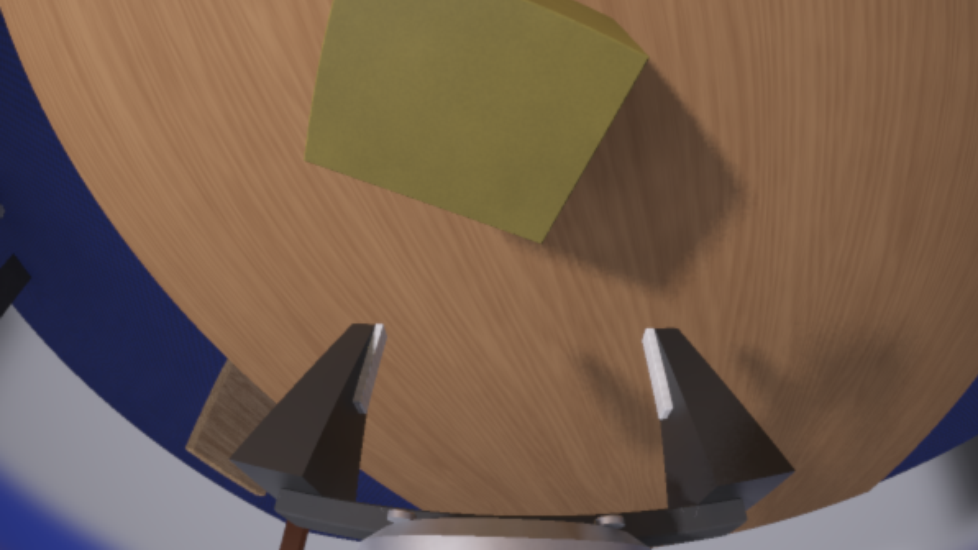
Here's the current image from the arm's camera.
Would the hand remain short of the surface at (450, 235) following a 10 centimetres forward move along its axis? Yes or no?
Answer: No
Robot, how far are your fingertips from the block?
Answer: 6.4 centimetres
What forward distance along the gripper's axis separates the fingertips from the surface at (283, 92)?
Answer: 7.2 centimetres
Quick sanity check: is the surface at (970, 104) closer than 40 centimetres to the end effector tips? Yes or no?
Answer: Yes
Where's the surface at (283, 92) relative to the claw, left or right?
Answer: Left
